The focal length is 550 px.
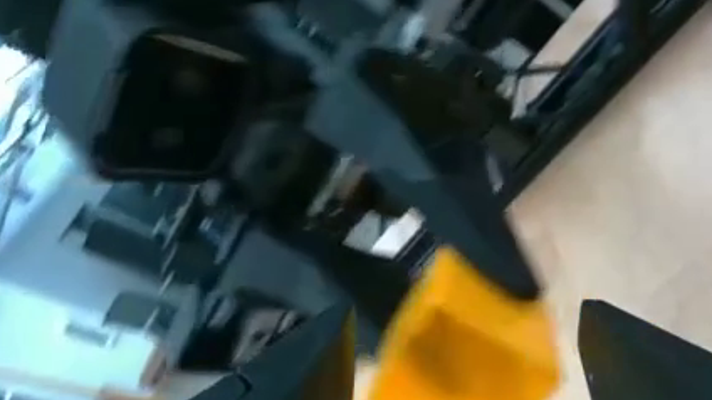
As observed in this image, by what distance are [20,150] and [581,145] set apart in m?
5.463

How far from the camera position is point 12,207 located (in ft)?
16.259

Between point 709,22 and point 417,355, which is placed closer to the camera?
point 417,355

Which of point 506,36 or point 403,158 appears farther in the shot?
point 506,36

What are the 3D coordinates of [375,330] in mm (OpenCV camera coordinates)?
(6, 37, 152)

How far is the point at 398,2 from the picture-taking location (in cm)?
17.3

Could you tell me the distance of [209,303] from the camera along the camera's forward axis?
0.623 ft

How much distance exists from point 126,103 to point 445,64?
9.8cm

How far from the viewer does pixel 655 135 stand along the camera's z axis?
0.386 metres

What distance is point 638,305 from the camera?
0.326m

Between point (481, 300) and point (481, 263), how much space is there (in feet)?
0.036

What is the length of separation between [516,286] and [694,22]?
1.288 feet

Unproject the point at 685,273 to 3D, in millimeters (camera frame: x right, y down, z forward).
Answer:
(199, 44, 307)

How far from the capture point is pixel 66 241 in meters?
5.092

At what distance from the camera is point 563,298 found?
391mm

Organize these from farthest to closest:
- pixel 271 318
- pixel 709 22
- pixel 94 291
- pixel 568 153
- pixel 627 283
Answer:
pixel 94 291, pixel 568 153, pixel 709 22, pixel 627 283, pixel 271 318

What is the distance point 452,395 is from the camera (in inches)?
4.48

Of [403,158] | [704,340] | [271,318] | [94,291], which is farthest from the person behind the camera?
[94,291]

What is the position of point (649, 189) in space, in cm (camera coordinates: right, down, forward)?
(20.7, -0.8, 36.6)

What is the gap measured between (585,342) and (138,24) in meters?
0.133

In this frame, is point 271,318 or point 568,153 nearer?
point 271,318

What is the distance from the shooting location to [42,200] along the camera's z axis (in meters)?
5.027

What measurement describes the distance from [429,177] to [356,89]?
1.24 inches
